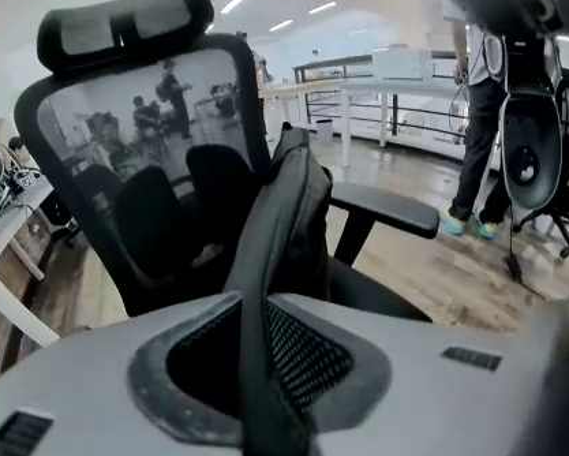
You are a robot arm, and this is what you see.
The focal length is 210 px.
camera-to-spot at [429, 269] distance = 976 mm
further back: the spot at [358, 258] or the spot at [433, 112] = The spot at [433, 112]
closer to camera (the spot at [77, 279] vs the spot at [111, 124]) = The spot at [111, 124]
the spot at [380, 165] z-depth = 1842 mm
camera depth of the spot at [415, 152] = 1960 mm
